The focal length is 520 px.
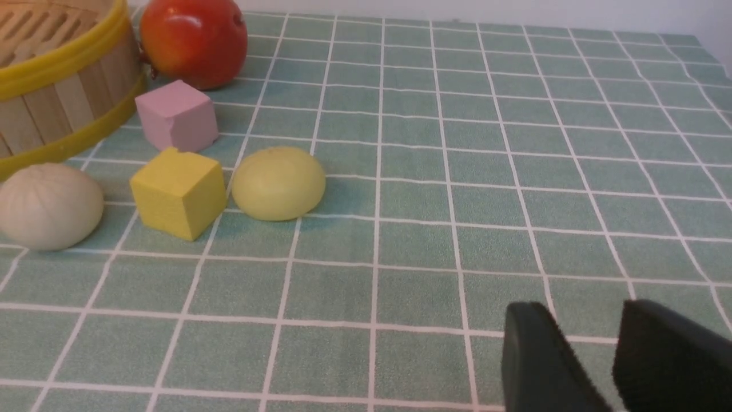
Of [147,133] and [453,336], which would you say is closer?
[453,336]

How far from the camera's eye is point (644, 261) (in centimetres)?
31.5

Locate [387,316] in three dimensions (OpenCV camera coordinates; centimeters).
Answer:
(0.5, 5.3, 27.3)

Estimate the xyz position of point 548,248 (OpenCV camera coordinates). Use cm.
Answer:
(10.5, 2.0, 31.8)

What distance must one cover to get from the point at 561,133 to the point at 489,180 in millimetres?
94

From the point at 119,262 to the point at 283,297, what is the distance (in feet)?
0.313

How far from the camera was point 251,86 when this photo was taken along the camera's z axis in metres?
0.439

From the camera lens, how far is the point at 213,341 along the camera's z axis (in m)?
0.256

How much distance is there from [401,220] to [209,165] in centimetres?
12.1

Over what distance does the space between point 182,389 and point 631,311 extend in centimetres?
19.9

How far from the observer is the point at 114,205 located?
0.323 metres

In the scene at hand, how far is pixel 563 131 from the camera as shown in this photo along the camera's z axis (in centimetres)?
41.8

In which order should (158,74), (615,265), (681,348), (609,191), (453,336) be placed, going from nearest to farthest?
(681,348) < (453,336) < (615,265) < (609,191) < (158,74)

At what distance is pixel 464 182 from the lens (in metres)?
0.361

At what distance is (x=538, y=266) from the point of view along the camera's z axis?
1.002 feet

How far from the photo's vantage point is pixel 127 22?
0.371m

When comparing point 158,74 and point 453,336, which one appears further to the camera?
point 158,74

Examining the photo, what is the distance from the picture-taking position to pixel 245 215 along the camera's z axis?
1.060 ft

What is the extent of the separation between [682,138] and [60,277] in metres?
0.448

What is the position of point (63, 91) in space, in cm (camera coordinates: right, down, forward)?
(-19.8, -7.9, 33.0)

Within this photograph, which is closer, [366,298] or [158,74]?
[366,298]

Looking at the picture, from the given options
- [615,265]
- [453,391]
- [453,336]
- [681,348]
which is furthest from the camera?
[615,265]
